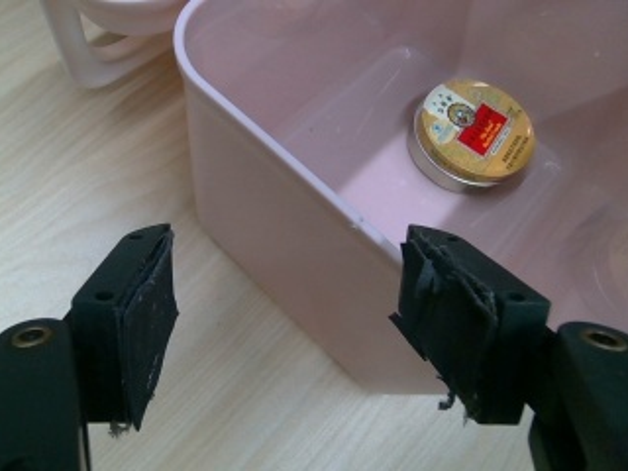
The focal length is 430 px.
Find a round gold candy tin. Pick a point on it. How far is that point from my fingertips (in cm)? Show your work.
Where the fingertips would meet: pixel (289, 263), depth ≈ 11.4 cm
Round gold candy tin: pixel (471, 136), depth ≈ 25.0 cm
Ahead = object depth - fingertip depth = 25.0 - 11.4 = 13.6 cm
Right of the fingertips ≈ 12.0 cm
Down from the fingertips ≈ -6.6 cm
Straight-line distance = √(ahead² + right² + down²) = √(13.6² + 12.0² + (-6.6)²) = 19.3 cm
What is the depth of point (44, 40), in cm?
27.8
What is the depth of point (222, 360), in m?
0.22
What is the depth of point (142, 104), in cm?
26.7
